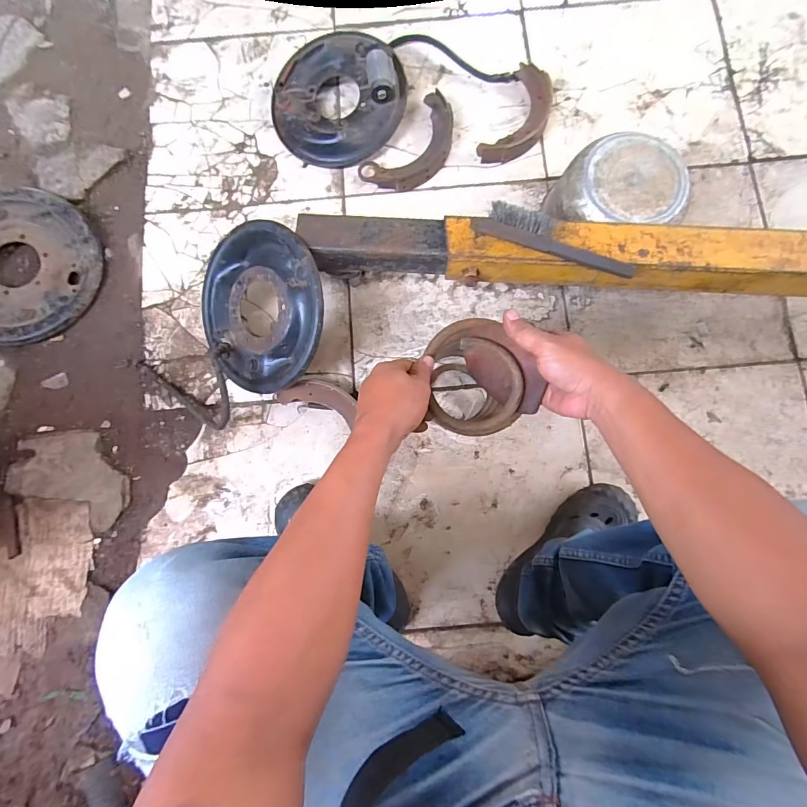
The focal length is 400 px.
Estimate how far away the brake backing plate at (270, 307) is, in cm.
67.3
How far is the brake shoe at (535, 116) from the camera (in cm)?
80.0
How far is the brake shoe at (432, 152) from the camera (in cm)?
79.5
